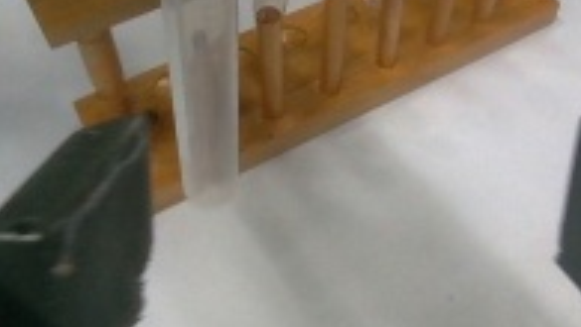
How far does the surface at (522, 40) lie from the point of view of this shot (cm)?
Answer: It's roughly 33.3 cm from the lens.
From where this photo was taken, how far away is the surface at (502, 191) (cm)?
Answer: Approximately 27.6 cm.
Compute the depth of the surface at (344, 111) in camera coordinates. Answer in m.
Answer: Estimated at 0.294 m.
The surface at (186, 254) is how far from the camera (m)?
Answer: Roughly 0.263 m from the viewpoint.
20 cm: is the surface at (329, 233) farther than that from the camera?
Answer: Yep.
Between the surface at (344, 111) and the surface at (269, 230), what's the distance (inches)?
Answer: Approximately 2.6 in.
